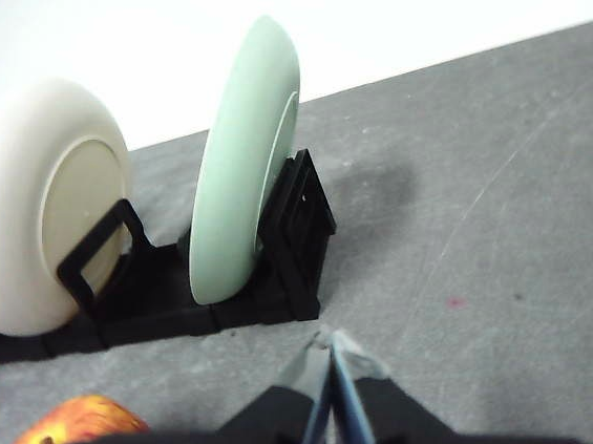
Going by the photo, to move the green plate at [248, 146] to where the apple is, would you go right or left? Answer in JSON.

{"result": "left"}

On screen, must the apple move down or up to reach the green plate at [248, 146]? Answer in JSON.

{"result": "up"}

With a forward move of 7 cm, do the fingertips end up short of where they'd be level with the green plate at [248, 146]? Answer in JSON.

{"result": true}

